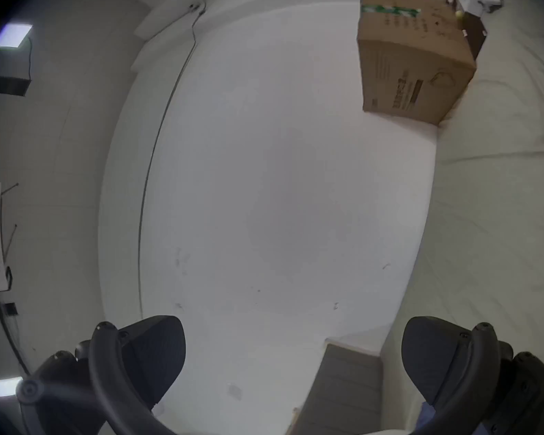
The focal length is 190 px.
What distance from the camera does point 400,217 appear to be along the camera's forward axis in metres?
0.943

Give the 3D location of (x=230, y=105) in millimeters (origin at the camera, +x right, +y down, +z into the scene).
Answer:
(-374, -969, 1497)

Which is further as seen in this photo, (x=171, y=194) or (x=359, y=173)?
(x=171, y=194)

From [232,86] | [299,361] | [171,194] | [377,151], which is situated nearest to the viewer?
[377,151]

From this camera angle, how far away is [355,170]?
3.489 ft

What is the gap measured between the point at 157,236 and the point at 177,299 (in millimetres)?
700

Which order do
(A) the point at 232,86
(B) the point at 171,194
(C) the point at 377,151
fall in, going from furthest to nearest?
(B) the point at 171,194, (A) the point at 232,86, (C) the point at 377,151

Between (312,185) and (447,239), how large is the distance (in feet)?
2.671

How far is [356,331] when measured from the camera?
3.345 ft

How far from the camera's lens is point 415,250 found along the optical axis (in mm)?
896

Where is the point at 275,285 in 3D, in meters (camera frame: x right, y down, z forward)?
(0.019, 0.465, 1.278)

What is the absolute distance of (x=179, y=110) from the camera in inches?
72.45

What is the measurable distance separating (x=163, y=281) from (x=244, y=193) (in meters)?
1.401

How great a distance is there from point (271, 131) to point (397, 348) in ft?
5.225

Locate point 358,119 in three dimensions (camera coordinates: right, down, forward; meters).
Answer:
(0.526, -0.623, 1.047)

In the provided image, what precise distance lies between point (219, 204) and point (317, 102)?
3.412ft

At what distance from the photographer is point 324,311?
44.22 inches

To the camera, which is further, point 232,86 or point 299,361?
point 232,86

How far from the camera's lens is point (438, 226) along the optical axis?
686 mm

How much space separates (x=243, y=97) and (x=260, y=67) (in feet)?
1.097

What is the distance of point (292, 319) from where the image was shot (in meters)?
1.218

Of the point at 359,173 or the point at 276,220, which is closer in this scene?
the point at 359,173

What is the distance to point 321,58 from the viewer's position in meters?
1.146
